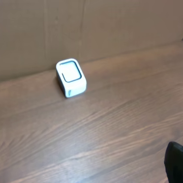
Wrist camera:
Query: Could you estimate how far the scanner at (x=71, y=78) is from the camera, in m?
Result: 0.615 metres
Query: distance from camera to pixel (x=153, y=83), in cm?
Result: 76.7 centimetres
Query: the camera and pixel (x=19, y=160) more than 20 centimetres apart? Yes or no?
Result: yes
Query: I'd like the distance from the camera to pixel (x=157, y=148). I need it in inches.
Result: 22.8 inches
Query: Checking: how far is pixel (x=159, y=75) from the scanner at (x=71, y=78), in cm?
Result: 44.0 centimetres
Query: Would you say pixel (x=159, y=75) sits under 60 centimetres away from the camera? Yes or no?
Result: no
